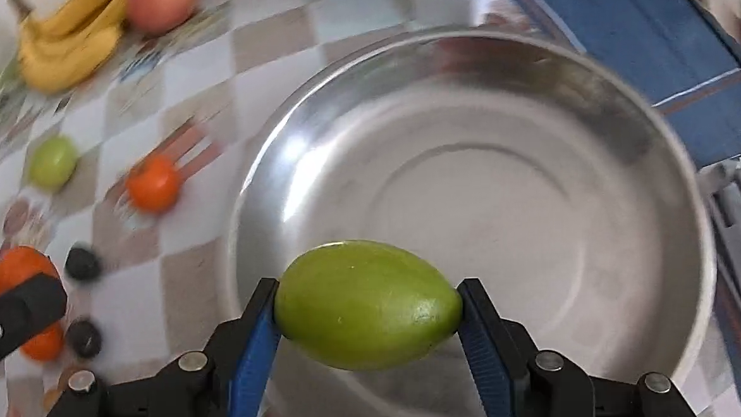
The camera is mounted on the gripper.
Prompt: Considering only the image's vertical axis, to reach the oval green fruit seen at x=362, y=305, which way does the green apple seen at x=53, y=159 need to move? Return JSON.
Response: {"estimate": "down"}

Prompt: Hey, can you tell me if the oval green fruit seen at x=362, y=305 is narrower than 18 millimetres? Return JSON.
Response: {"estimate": false}

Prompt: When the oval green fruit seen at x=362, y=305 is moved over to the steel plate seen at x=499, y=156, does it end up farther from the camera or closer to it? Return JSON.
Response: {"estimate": "farther"}

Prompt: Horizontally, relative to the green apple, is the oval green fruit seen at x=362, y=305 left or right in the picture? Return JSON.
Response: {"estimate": "right"}

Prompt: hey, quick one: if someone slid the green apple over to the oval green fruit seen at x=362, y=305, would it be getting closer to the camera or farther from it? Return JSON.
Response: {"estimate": "closer"}

